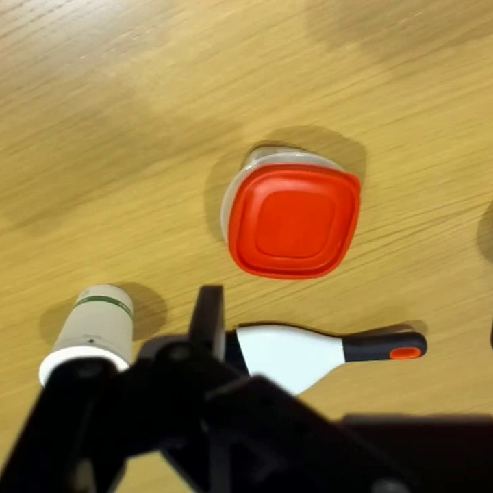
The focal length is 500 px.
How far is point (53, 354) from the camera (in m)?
0.498
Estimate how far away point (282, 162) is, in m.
0.433
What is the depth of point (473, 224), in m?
0.581
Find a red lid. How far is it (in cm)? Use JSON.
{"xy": [296, 199], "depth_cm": 44.7}
